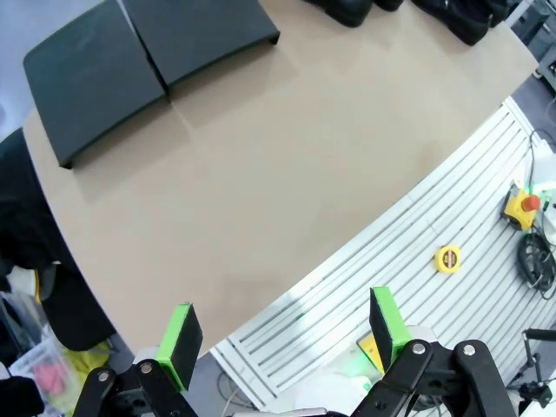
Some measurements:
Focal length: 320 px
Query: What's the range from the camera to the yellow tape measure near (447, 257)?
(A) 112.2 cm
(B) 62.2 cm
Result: B
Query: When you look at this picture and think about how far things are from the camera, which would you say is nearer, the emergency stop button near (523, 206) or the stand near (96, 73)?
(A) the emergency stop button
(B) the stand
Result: B
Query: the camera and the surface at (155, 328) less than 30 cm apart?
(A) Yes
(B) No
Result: B
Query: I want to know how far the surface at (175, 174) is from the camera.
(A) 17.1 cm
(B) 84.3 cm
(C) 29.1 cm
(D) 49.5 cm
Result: D
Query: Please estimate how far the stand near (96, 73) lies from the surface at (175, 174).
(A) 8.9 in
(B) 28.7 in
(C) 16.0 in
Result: A
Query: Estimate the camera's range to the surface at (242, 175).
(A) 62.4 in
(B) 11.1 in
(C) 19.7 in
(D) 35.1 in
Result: C
